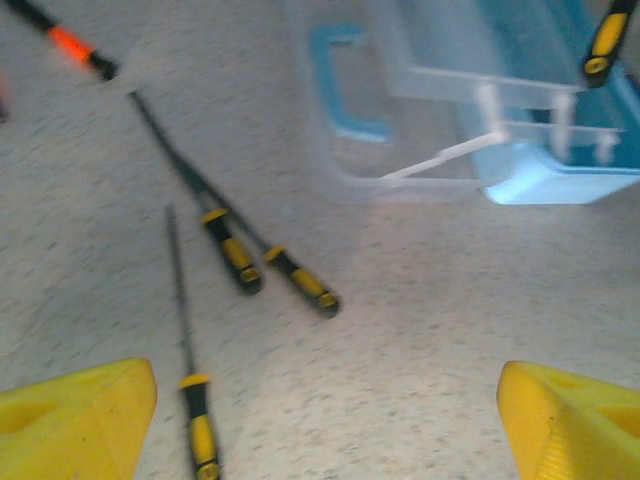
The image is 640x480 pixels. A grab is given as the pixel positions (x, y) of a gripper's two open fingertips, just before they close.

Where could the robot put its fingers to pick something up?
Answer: [[204, 263], [258, 244]]

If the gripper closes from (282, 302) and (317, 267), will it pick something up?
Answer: Yes

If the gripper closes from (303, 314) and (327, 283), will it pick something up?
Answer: Yes

